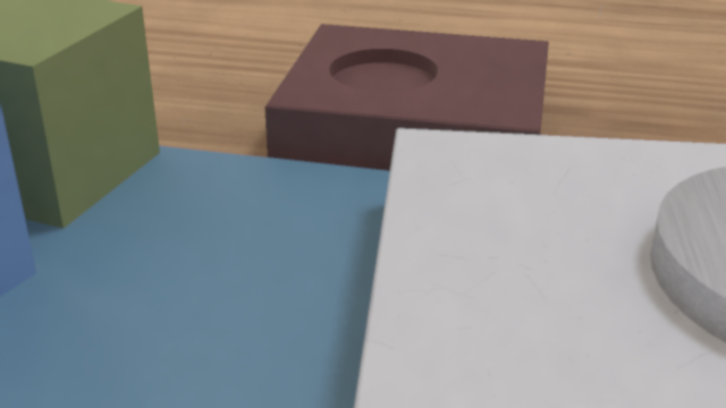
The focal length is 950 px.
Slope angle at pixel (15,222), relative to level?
90°
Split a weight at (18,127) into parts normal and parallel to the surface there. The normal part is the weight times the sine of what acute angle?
0°
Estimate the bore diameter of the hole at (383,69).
3.0 cm
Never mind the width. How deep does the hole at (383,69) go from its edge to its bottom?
0.4 cm
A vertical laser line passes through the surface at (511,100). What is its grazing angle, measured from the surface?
90°
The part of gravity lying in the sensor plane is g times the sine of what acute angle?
59°
